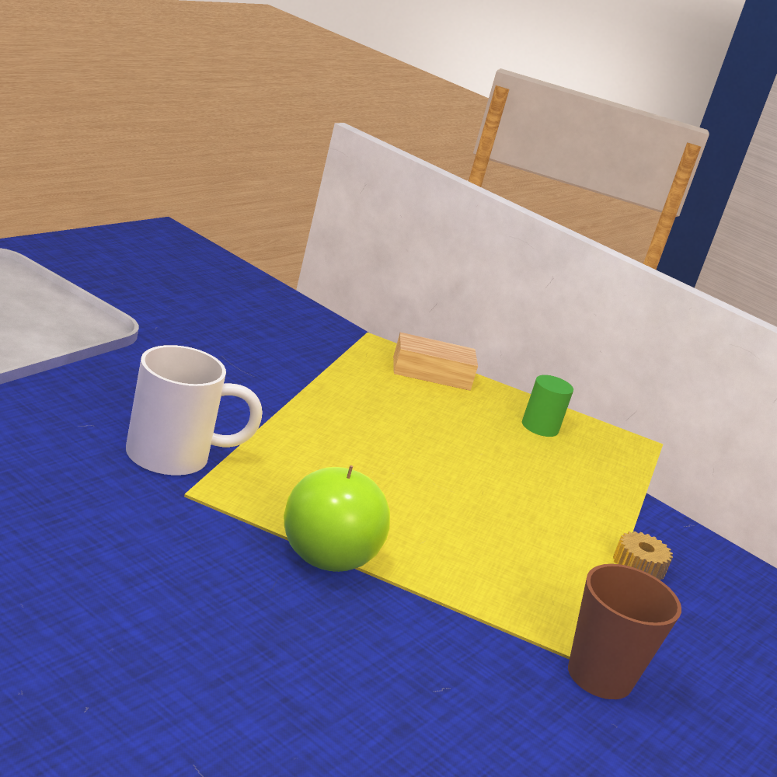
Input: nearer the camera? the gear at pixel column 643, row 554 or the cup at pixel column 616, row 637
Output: cup
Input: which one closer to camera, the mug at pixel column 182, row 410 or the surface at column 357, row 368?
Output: mug at pixel column 182, row 410
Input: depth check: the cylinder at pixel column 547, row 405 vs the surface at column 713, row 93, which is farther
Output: surface at column 713, row 93
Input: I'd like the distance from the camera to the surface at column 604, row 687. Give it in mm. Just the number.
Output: 878
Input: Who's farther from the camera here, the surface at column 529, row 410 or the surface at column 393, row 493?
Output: surface at column 529, row 410
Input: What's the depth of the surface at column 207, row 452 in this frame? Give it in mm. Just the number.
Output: 1023
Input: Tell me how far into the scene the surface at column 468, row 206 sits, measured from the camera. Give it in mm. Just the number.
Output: 1603
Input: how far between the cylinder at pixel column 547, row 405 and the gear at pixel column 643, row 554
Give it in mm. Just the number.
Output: 228
